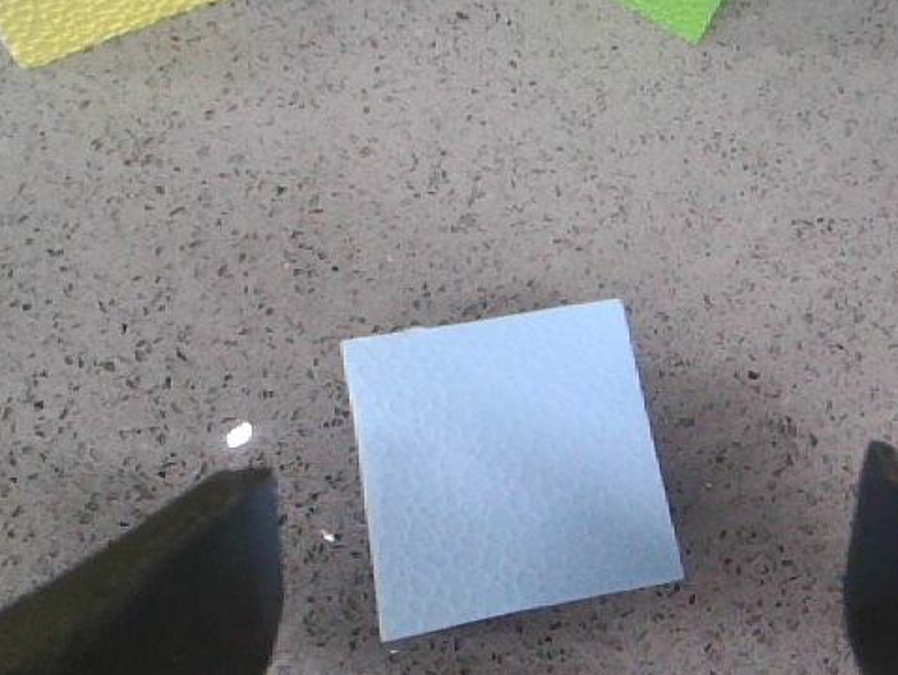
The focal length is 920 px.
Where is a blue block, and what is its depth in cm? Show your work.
Location: (510, 469)
Endpoints: (363, 492), (652, 434)
Size in the image = √((652 - 363)² + (492 - 434)²) = 295 px
True size ≈ 5.9 cm
Depth = focal length · true size / size in the image = 920 · 5.9 / 295 = 18.4 cm
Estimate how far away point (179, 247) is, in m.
0.247
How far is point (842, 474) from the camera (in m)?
0.259
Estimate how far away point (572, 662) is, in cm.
23.2
